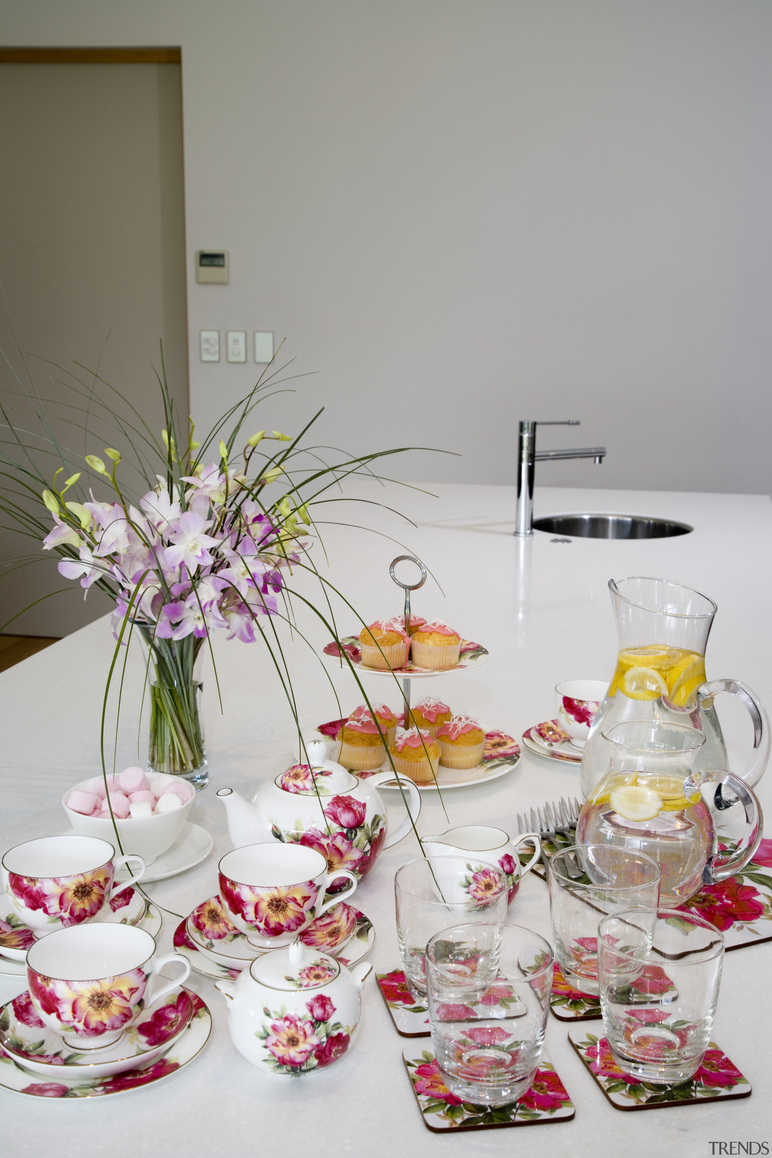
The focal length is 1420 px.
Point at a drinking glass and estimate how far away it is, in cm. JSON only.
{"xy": [488, 1007], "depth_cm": 96.5}
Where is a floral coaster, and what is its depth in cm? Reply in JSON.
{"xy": [656, 1092], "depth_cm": 95.6}
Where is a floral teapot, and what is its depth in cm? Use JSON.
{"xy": [322, 812], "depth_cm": 115.8}
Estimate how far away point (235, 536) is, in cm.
124.9
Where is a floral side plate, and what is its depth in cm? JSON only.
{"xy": [453, 777], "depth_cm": 139.3}
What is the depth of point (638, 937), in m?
1.006
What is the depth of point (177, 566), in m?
1.234
